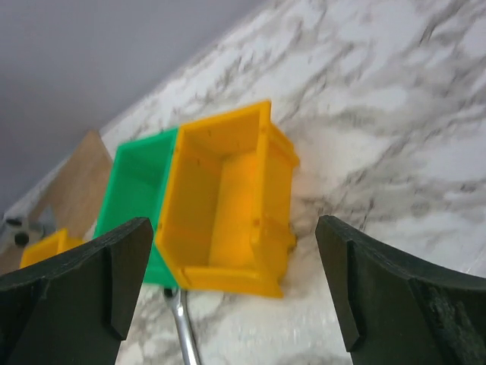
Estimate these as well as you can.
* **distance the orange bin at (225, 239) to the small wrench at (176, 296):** 9.0 cm
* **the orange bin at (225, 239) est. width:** 13.1 cm
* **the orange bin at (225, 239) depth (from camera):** 35.0 cm
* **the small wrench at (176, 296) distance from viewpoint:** 35.2 cm
